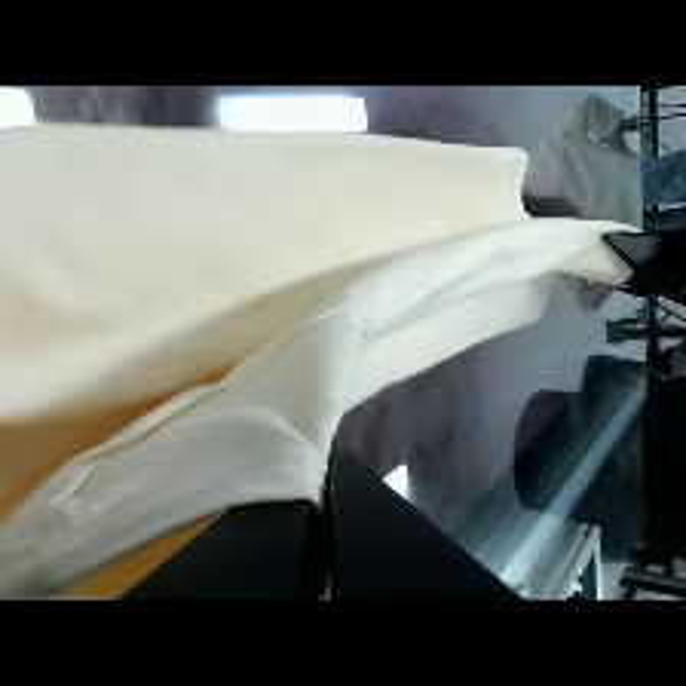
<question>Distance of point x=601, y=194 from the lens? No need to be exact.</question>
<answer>0.94 m</answer>
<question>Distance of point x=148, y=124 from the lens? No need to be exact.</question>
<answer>0.34 m</answer>
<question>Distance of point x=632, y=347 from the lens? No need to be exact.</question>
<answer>1.13 m</answer>
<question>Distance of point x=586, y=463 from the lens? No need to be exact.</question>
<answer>0.95 m</answer>
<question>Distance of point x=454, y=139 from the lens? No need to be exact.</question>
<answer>0.59 m</answer>
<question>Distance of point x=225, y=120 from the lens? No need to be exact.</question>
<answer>0.38 m</answer>
